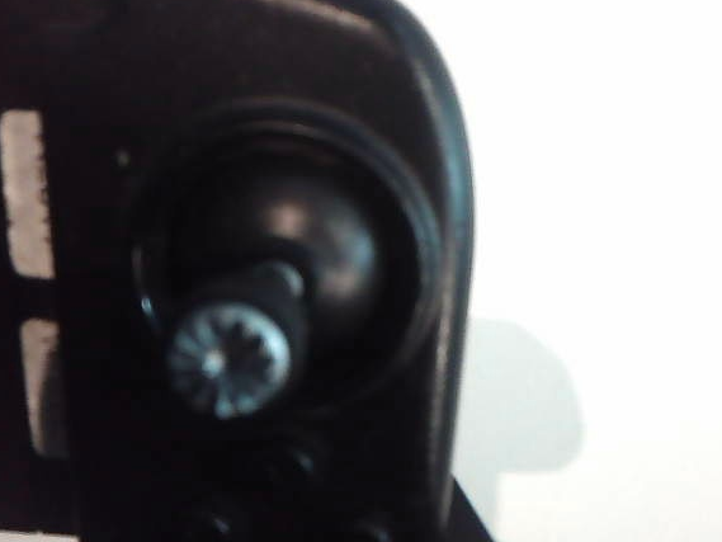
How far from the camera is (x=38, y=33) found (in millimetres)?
63

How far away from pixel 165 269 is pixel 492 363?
0.068 metres

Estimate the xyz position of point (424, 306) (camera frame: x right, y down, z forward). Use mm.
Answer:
(7, 4, 63)

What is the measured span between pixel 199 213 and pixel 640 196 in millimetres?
71

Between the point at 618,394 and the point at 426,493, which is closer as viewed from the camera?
the point at 426,493

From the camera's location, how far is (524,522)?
127mm

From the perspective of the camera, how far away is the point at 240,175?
0.196 ft

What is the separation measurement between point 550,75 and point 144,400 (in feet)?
0.241

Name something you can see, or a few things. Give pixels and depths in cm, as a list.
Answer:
- twin stick (229, 358): 5.8 cm

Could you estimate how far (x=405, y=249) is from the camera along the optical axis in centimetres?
6.1

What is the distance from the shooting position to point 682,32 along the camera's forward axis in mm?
84

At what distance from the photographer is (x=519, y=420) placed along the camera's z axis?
0.378ft

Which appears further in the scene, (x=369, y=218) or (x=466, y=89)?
(x=466, y=89)

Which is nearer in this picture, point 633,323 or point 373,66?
point 373,66

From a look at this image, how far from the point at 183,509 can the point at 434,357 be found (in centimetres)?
3.7

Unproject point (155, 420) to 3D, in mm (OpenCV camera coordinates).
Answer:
(-25, 18, 70)

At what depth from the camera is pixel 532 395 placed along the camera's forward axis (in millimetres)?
113

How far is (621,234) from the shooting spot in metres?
0.098
